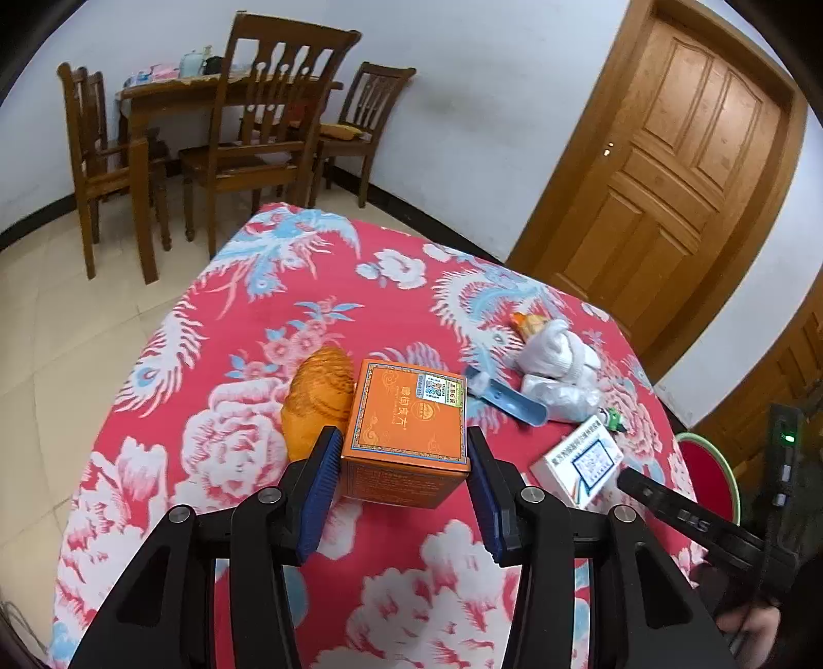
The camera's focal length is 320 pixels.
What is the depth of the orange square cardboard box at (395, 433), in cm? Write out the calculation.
Physical size ≈ 4.2 cm
Endpoints: (347, 427), (466, 442)
Size in pixels = √((466 - 347)² + (442 - 427)²) = 120 px
Distance = focal length × physical size / size in pixels = 320 × 4.2 / 120 = 11.2 cm
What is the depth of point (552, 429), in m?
0.241
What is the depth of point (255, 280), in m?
0.252
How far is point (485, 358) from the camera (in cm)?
27.7
